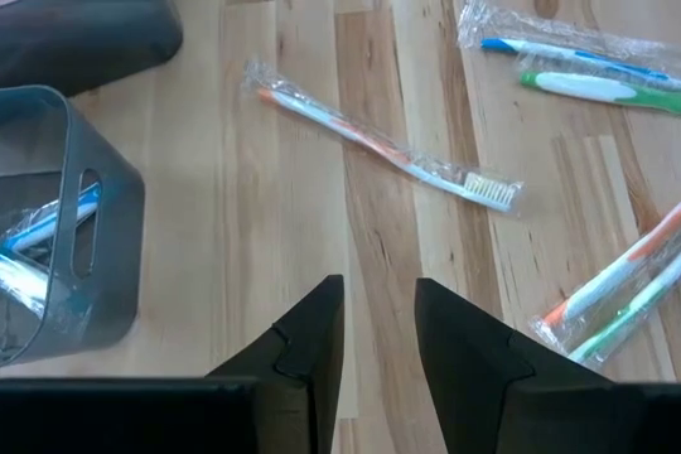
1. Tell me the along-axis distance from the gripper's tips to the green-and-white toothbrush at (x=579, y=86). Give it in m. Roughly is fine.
~0.19 meters
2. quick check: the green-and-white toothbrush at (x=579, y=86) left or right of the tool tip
right
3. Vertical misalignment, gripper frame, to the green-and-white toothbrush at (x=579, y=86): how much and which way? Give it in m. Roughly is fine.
up by 0.05 meters
